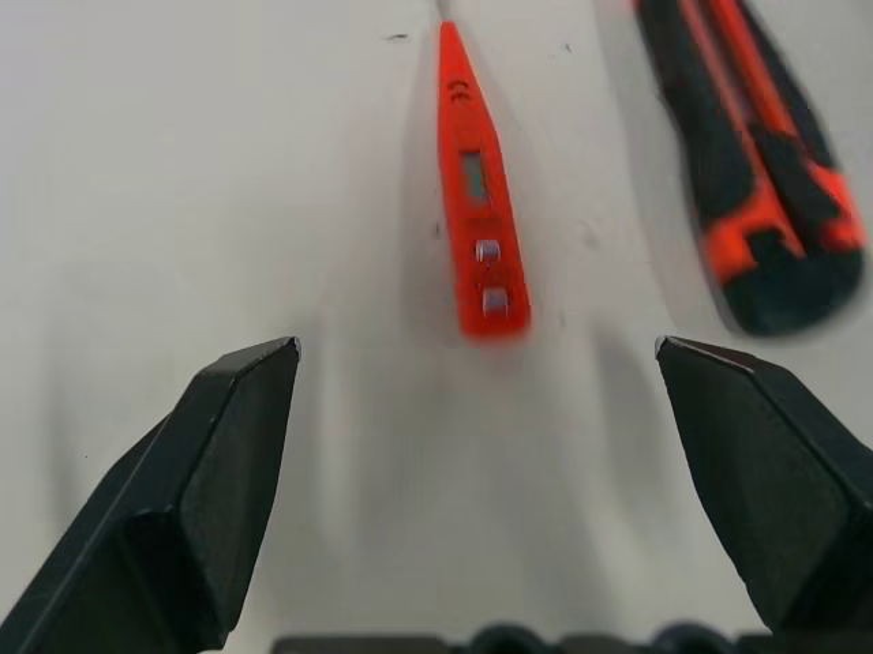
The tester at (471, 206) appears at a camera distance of 13.5 centimeters.
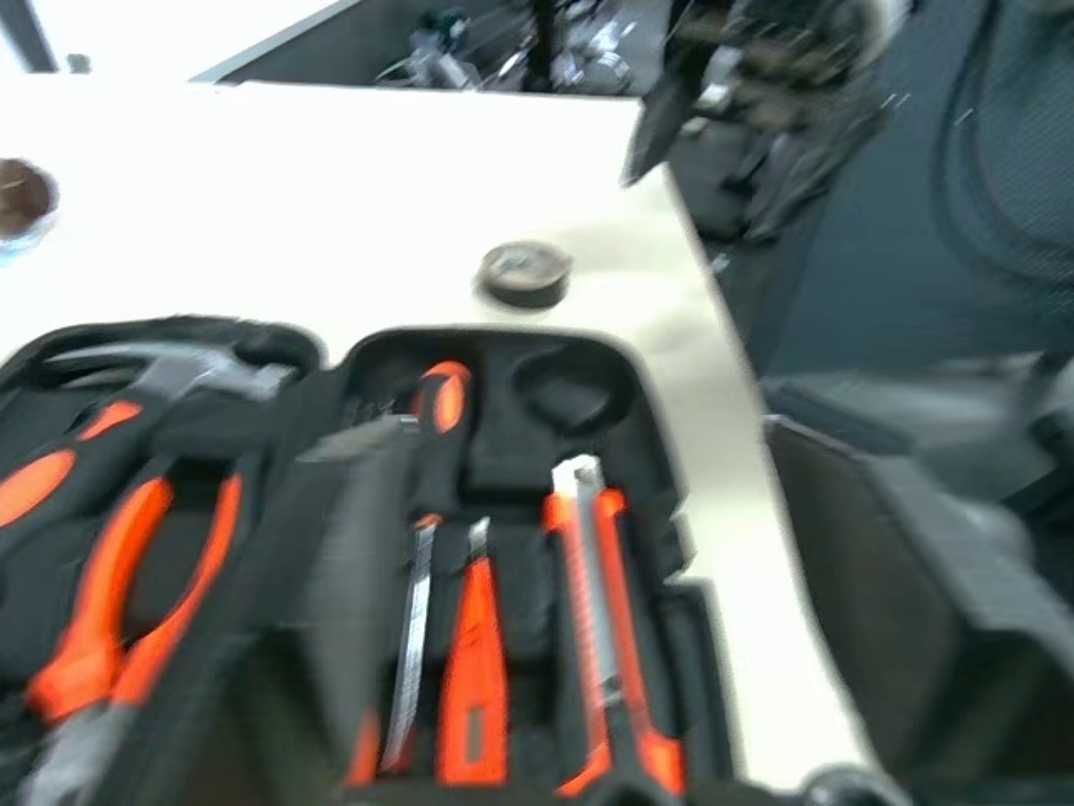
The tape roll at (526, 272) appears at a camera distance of 39.7 centimeters.
